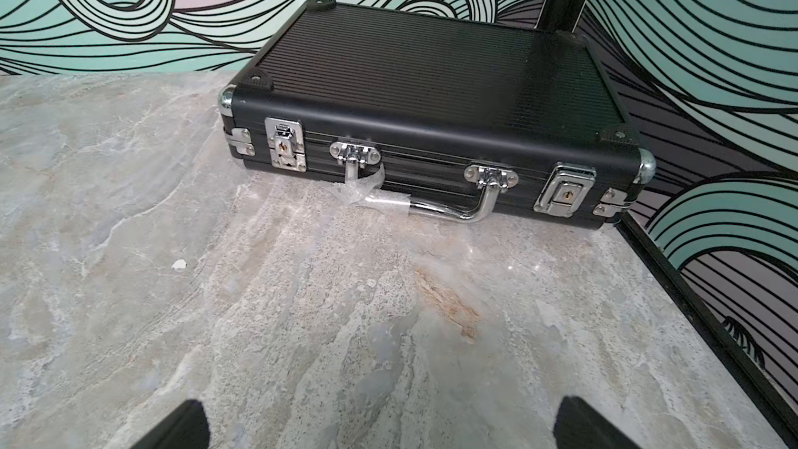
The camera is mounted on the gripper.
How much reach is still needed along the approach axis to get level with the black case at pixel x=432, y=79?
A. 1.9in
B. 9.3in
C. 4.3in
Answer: B. 9.3in
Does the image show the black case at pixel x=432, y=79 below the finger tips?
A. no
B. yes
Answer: A. no
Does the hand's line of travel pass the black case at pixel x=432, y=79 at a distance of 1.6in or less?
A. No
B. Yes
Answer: A. No
